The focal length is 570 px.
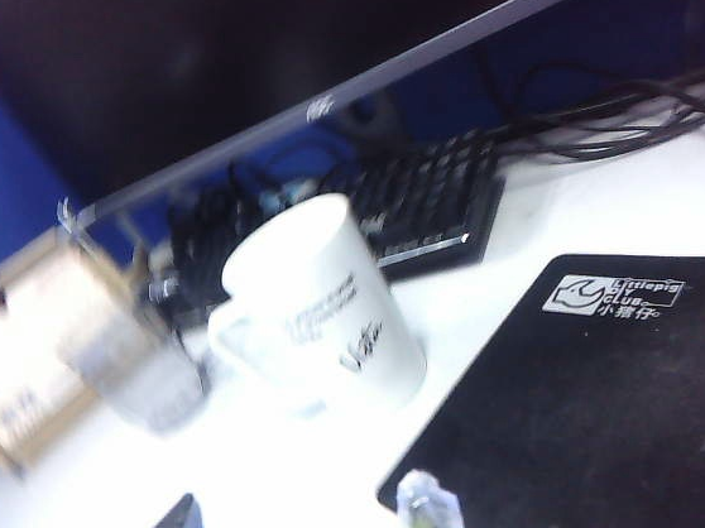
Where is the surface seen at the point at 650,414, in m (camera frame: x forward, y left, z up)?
(0.261, -0.135, -0.069)

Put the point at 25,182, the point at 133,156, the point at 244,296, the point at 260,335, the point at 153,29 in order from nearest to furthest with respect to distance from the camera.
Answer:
the point at 244,296 < the point at 260,335 < the point at 153,29 < the point at 133,156 < the point at 25,182

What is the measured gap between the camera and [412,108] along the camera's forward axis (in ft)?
1.971

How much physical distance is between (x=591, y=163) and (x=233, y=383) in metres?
0.350

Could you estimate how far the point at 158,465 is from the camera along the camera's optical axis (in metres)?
0.441

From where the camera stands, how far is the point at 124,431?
513 millimetres

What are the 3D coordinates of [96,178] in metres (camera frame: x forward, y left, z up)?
(0.606, 0.268, 0.089)

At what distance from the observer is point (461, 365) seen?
35.5 centimetres

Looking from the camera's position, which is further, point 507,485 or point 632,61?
point 632,61

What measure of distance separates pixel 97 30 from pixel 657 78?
49.8cm

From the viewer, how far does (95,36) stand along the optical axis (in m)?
0.511

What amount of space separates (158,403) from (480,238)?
0.292 metres

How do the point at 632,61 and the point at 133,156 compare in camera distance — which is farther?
the point at 133,156

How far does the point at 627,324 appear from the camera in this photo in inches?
12.32

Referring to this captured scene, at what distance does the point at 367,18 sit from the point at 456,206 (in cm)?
16.4

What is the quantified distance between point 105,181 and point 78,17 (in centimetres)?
16.5

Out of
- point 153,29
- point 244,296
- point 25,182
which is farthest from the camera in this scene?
point 25,182

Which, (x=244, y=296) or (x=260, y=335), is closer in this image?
(x=244, y=296)

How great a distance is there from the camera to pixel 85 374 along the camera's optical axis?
447 mm

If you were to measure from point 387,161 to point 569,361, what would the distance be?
314mm

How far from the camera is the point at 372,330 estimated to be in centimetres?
32.6

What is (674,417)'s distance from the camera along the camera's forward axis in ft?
0.835

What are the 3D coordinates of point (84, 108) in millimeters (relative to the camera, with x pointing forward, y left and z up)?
(558, 258, 150)
